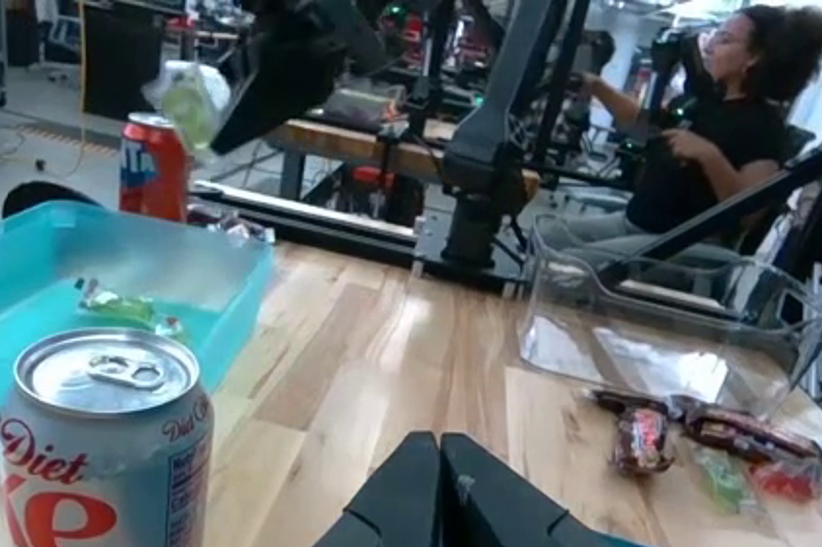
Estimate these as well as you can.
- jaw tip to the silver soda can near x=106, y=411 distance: 0.11 meters
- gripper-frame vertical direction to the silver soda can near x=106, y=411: down
